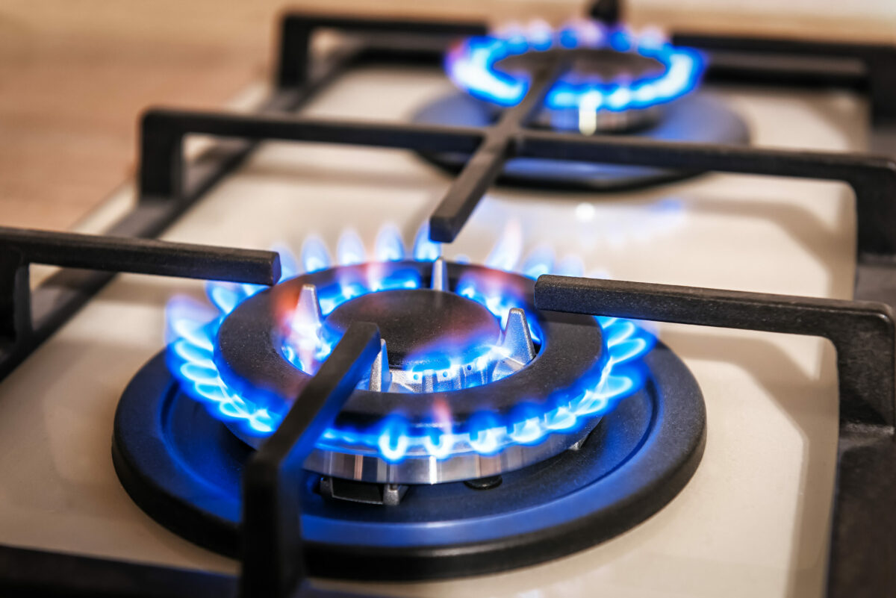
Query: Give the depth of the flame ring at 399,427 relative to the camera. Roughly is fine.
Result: Roughly 48 centimetres
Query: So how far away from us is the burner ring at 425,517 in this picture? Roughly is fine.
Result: Roughly 49 centimetres
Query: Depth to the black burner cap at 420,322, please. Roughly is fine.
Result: Roughly 53 centimetres
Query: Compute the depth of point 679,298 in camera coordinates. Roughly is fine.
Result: Roughly 52 centimetres
